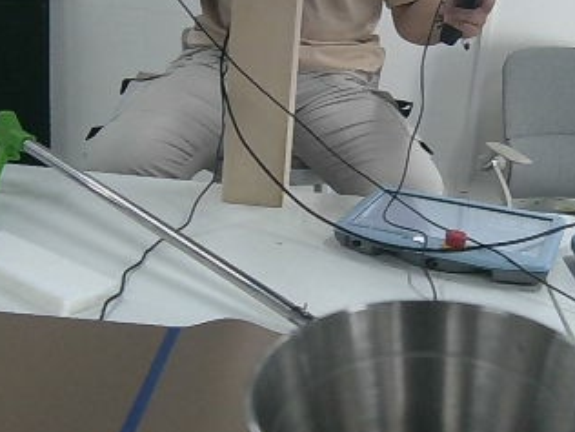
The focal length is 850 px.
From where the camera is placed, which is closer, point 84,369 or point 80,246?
point 84,369

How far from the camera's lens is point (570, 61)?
2354mm

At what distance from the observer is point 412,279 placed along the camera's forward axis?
1074 mm

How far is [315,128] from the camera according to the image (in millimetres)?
1572

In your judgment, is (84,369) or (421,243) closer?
(84,369)

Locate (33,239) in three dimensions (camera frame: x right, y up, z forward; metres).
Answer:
(-0.323, -0.030, 1.115)

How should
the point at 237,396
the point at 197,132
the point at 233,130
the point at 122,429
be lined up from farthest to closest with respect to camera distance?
1. the point at 197,132
2. the point at 233,130
3. the point at 237,396
4. the point at 122,429

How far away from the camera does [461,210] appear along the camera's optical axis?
1.23m

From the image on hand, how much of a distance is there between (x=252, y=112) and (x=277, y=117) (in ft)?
0.12

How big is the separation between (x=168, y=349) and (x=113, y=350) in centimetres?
4.1

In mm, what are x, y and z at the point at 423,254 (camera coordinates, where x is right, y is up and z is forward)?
(177, -50, 1093)

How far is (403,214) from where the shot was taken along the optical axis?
1199mm

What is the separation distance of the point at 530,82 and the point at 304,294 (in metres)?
1.57

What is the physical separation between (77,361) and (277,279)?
43.3 cm

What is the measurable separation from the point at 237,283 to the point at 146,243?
0.690 ft

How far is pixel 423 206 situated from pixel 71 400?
29.47 inches

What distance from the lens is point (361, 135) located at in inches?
59.64

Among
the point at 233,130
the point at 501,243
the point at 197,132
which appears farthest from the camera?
the point at 197,132

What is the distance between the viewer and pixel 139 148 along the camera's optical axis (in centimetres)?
145.9

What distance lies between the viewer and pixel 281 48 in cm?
122.2

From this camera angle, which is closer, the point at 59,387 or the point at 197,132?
the point at 59,387

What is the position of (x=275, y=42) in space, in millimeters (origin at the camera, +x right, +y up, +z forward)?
(-17, 249, 1220)

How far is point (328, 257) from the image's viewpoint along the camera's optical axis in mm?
1121
